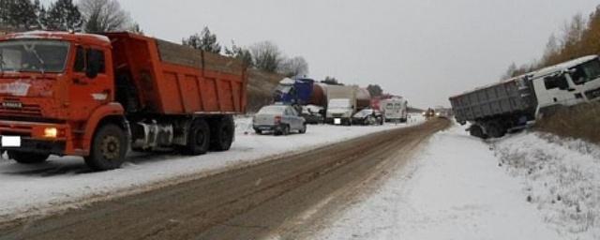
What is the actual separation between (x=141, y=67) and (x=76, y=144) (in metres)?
3.39

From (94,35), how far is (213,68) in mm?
5419

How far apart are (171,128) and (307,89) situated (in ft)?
105

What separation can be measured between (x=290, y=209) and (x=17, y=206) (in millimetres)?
3750

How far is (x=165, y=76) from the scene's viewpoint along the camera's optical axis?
1497 centimetres

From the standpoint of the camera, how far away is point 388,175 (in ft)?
41.5

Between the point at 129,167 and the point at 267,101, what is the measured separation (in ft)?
158

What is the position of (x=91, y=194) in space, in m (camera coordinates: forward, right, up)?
(9.24, -3.29, -1.17)

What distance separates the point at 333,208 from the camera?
862 centimetres

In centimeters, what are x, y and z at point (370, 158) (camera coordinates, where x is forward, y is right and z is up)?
(1681, 203, -111)

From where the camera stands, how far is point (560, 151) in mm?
15711

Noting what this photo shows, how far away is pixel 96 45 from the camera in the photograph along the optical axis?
1218cm

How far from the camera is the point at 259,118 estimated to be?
2814 centimetres

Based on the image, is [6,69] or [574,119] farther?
[574,119]

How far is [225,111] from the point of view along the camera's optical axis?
61.1 ft

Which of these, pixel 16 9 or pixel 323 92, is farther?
pixel 16 9

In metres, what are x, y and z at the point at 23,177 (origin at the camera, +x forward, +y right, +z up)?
(10.93, -5.14, -1.07)

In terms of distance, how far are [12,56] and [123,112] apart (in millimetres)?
2524

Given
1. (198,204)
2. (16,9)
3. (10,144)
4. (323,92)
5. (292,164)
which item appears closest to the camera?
(198,204)

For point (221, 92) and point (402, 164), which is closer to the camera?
point (402, 164)

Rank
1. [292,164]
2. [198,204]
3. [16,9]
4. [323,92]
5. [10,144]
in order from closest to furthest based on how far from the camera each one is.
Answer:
[198,204] → [10,144] → [292,164] → [323,92] → [16,9]

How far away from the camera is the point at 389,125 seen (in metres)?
53.3

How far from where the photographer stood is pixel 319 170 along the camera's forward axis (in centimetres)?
1366
